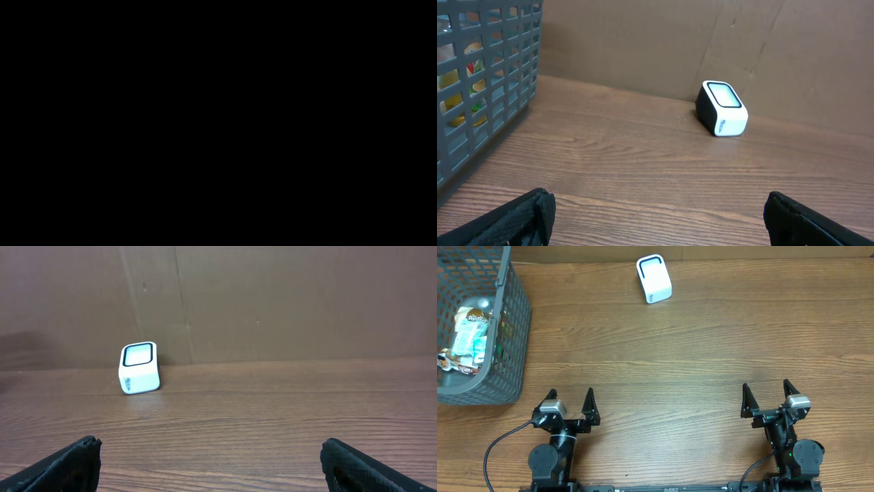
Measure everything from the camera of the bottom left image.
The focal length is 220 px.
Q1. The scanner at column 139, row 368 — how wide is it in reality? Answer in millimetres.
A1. approx. 92 millimetres

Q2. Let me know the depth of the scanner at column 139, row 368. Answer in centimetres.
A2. approx. 51.3 centimetres

